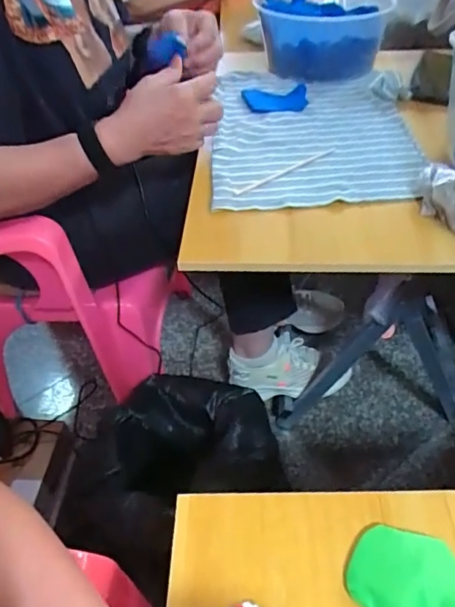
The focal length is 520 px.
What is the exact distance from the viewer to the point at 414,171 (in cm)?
67.7

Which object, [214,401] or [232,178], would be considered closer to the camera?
[232,178]

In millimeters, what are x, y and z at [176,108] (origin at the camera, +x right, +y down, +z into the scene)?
(-62, -239, 644)

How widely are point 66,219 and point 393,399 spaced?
0.728 m

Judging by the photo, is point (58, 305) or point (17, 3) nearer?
point (17, 3)

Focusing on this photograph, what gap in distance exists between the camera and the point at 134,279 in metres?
0.885

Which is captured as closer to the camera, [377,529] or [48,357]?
[377,529]

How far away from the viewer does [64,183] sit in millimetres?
653

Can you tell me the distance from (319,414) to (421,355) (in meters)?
0.309

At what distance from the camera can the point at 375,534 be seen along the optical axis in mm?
371

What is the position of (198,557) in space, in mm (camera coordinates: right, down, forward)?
(-21, 188, 378)

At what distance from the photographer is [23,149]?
2.202ft

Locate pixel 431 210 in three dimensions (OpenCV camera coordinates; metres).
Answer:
(0.244, -0.110, 0.615)

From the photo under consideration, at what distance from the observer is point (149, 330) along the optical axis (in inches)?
35.97

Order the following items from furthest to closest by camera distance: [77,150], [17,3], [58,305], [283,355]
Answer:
[283,355] → [58,305] → [17,3] → [77,150]

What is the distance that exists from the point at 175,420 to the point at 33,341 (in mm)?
663

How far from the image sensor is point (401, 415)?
1.040 metres

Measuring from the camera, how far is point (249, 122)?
82.9 centimetres

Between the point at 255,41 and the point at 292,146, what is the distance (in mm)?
893

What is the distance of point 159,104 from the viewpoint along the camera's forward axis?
0.636 meters

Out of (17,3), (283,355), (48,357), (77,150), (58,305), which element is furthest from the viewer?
(48,357)

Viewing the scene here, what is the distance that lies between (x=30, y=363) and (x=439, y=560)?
3.767 ft

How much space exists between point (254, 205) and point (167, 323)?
2.334 ft
